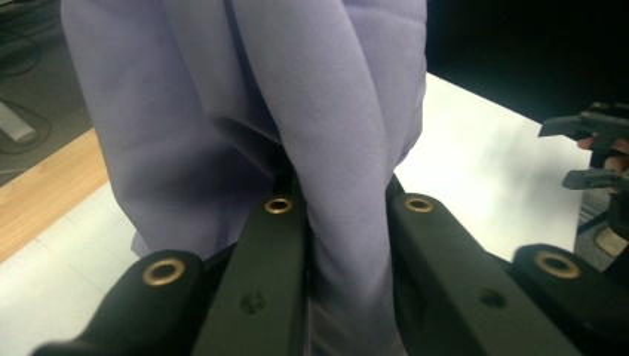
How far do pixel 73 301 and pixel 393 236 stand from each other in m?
0.34

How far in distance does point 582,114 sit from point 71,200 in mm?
587

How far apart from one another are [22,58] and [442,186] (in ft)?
6.26

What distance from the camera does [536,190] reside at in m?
0.42

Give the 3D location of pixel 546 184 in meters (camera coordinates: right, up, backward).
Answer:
(0.312, -0.010, -0.426)

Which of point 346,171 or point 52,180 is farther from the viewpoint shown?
point 52,180

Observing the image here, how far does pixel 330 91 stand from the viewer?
6.5cm

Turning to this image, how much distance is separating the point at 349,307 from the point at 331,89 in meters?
0.05

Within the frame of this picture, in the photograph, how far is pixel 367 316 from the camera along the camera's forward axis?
2.98 inches

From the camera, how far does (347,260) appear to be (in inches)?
2.81

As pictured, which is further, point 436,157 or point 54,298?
point 436,157

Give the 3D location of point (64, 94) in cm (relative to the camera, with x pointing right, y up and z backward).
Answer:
(-107.7, 36.1, -137.9)

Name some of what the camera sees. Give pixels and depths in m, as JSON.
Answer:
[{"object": "fabric", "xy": [341, 184], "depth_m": 0.070}]

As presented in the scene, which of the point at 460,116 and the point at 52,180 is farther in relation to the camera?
the point at 460,116

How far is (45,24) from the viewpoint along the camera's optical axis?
5.290ft

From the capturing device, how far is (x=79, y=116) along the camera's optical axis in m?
1.32

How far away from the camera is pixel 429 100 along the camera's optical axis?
0.49m

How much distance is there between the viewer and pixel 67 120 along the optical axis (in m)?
1.30
